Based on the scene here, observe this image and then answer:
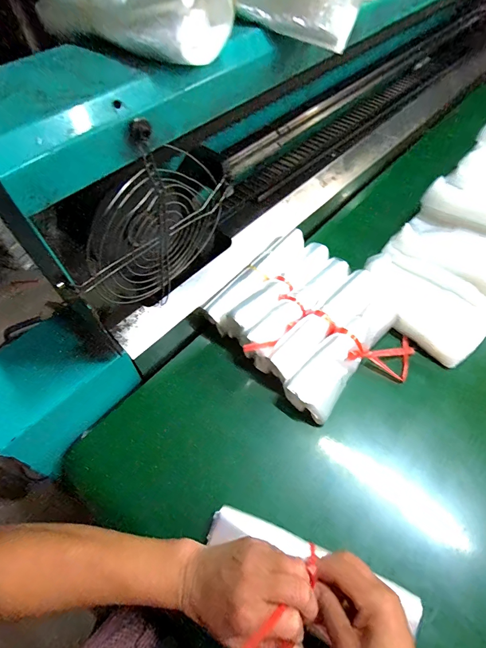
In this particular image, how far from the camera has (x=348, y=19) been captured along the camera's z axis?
1.002ft

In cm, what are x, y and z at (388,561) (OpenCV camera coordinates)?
(15.4, 25.1, 35.4)

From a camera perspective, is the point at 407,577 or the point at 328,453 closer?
the point at 407,577

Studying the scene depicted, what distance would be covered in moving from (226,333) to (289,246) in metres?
0.172

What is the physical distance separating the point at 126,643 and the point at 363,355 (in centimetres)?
47.4

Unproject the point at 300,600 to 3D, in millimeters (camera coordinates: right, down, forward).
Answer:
(45, 218, 265)

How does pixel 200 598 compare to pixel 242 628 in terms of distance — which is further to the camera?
pixel 200 598

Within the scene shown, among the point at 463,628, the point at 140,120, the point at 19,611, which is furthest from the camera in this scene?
the point at 463,628

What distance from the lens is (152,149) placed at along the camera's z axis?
271 mm

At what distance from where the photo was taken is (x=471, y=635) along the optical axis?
1.018 ft

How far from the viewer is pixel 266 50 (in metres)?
0.314

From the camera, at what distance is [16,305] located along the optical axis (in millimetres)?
1429

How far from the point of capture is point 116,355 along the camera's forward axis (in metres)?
0.414

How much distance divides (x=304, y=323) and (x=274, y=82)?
28.1 cm

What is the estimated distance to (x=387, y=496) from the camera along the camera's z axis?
1.272 ft

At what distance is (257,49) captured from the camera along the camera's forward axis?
1.012ft

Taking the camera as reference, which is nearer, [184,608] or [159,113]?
[159,113]

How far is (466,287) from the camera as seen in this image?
52.2cm

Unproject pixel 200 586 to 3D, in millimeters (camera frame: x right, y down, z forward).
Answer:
(-37, 230, 293)

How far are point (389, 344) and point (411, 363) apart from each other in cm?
3.8

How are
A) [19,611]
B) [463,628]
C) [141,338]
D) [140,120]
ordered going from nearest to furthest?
[140,120] < [19,611] < [463,628] < [141,338]

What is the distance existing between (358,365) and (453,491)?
0.177 metres

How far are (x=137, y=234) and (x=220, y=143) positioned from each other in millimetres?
150
